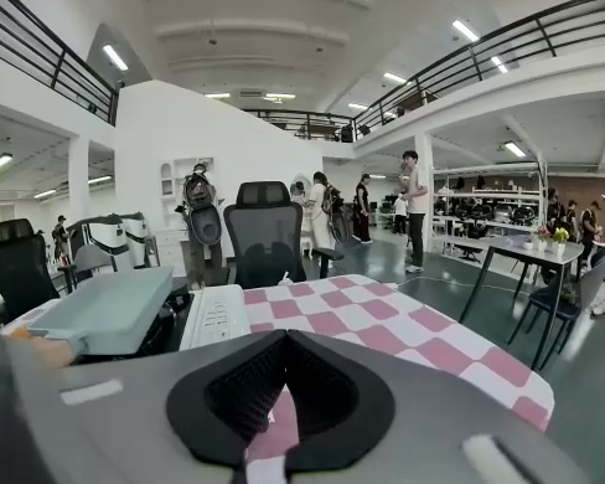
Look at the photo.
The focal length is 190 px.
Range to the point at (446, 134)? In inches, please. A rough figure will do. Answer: 120
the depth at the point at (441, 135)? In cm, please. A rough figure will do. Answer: 320
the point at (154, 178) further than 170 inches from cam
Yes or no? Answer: no
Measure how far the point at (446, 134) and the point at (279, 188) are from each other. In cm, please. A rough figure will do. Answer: 409
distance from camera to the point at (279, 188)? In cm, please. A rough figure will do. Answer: 121
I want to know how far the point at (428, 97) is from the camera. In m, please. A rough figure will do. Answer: 2.82
